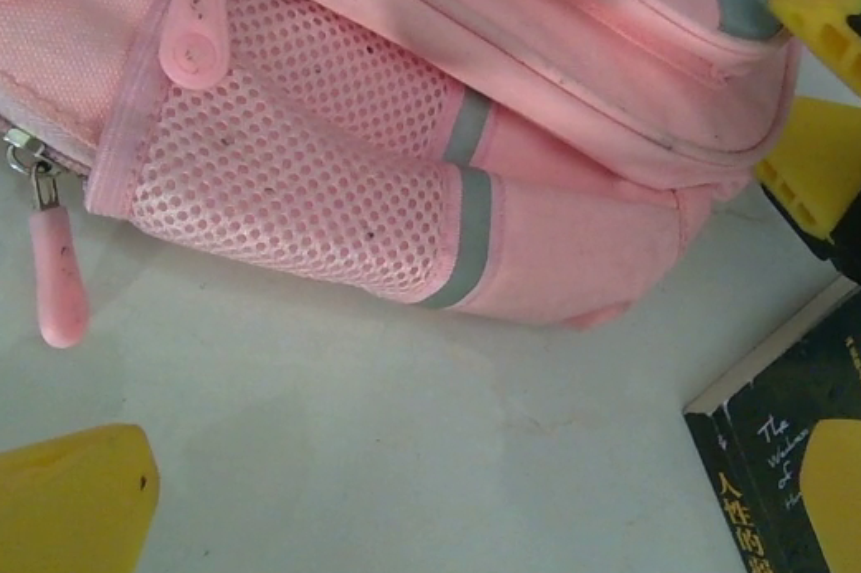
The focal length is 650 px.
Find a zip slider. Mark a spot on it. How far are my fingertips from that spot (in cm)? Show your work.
Where the fingertips would meet: at (477, 455), depth ≈ 9.4 cm
Zip slider: at (60, 288), depth ≈ 14.6 cm
Forward = object depth - fingertip depth = 14.6 - 9.4 = 5.2 cm
Right of the fingertips ≈ -9.4 cm
Down from the fingertips ≈ -1.8 cm
Straight-line distance = √(forward² + right² + down²) = √(5.2² + (-9.4)² + (-1.8)²) = 10.9 cm
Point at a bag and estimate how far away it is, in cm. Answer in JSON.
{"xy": [460, 65], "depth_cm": 16.3}
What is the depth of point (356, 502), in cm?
17.2
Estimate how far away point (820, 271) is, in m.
0.308
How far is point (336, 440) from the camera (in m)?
0.173
